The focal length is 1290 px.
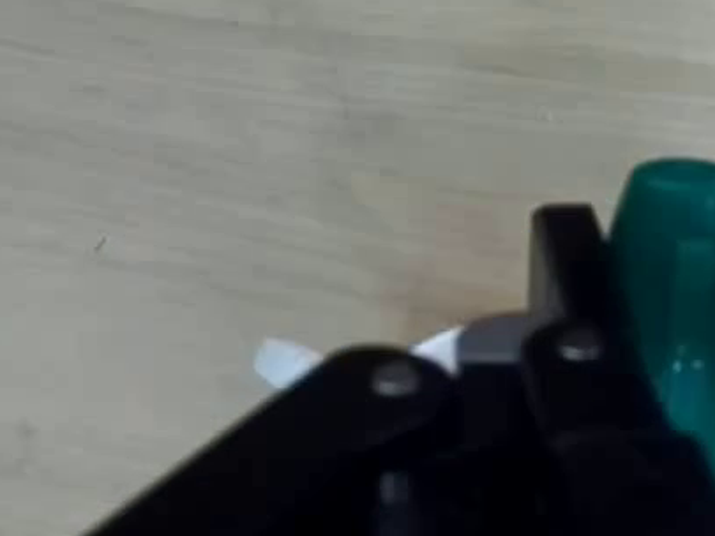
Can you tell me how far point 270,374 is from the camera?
36.6 cm

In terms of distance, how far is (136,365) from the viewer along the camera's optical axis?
371mm

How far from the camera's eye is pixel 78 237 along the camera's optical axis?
37.4cm

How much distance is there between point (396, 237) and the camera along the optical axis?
0.363 m

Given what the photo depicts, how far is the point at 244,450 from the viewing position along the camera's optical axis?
11.1 cm

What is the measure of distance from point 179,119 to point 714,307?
237 millimetres

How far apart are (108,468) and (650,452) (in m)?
0.287

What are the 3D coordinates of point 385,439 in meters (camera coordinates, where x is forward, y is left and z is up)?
(0.113, -0.003, -0.015)

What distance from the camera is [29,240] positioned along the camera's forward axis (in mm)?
375

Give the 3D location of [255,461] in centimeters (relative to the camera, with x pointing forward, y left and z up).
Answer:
(11.0, 0.8, -1.6)

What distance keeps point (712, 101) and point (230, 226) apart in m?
0.140

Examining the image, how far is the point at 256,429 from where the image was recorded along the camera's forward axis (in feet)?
0.378

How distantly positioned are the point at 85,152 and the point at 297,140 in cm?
6.1

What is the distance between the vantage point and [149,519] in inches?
4.07

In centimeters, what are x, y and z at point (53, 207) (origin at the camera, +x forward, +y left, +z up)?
(37.5, 8.6, 1.8)

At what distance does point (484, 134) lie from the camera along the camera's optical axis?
360 millimetres
